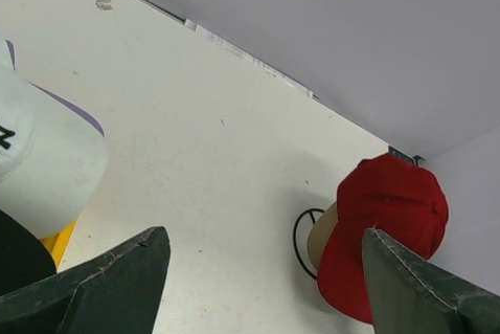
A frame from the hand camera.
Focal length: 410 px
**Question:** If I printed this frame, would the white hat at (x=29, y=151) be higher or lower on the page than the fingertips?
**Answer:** Higher.

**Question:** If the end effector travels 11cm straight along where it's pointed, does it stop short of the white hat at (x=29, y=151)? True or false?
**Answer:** True.

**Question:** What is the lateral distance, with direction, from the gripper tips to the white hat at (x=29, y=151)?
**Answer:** 25.0cm left.

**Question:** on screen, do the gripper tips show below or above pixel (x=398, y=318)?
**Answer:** Above.

